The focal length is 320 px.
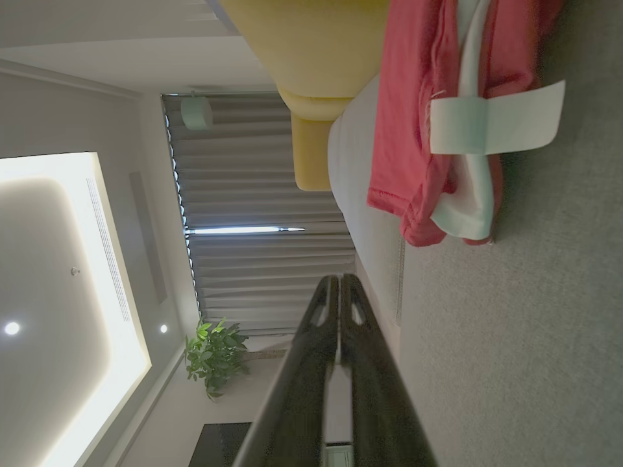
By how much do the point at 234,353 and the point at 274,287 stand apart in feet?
3.144

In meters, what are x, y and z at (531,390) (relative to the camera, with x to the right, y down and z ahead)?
(0.115, 0.082, 0.151)

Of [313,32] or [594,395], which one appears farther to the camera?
[313,32]

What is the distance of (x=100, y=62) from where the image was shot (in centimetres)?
214.2

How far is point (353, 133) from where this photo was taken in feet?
3.326

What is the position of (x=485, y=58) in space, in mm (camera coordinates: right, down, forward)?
(78, -78, 141)

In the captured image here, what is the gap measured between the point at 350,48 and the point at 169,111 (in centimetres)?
347.5

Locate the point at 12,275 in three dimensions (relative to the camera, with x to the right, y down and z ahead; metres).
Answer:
(-1.843, 0.259, 2.035)

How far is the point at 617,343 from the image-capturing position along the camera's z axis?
10.7cm

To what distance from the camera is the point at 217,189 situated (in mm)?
3813

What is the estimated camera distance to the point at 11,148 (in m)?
2.116

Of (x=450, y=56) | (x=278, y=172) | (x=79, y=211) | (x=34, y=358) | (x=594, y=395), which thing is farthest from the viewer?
(x=278, y=172)

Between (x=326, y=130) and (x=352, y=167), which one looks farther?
(x=326, y=130)

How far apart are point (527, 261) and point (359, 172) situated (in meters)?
0.681

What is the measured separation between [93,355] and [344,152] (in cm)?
272.2

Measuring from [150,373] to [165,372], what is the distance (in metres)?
0.234

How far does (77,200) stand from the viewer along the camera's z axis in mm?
2634

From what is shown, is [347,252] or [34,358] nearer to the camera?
[34,358]

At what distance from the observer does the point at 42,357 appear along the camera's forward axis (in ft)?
7.161

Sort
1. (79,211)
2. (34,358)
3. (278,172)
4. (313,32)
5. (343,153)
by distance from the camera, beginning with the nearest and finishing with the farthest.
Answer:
1. (313,32)
2. (343,153)
3. (34,358)
4. (79,211)
5. (278,172)

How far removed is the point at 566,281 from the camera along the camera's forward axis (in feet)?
0.431

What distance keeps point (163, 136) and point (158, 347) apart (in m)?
2.381

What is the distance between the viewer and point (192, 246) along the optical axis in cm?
400.5
